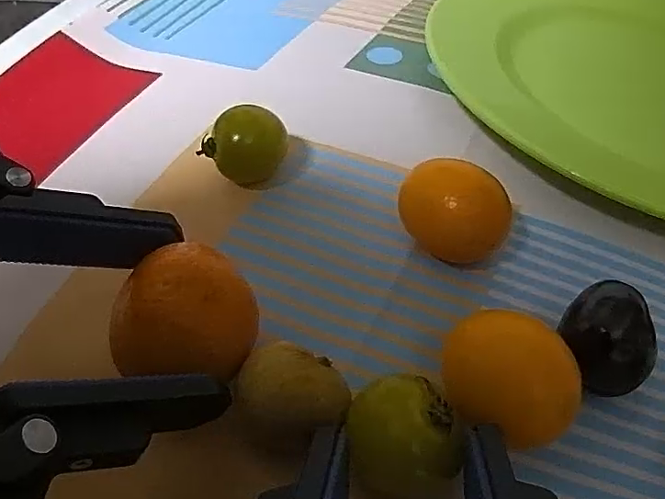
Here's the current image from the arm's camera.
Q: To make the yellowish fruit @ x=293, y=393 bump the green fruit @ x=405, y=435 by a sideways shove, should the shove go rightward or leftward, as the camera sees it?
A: Rightward.
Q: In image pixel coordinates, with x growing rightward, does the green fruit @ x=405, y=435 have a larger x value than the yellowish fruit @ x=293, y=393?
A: Yes.
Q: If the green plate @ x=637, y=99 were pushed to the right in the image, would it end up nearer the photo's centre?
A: No.
